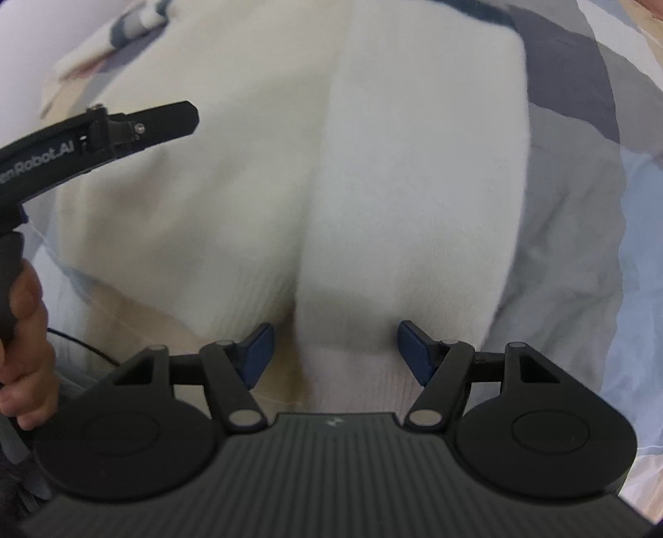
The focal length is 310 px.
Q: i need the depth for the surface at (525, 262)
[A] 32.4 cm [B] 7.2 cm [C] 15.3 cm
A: [C]
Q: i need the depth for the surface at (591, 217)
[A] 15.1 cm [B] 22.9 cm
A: [A]
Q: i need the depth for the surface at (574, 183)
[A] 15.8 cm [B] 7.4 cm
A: [A]
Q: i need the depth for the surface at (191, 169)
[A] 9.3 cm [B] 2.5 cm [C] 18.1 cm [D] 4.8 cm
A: [C]
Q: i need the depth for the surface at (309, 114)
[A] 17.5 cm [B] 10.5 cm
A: [A]
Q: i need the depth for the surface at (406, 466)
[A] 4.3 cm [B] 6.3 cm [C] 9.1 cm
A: [A]
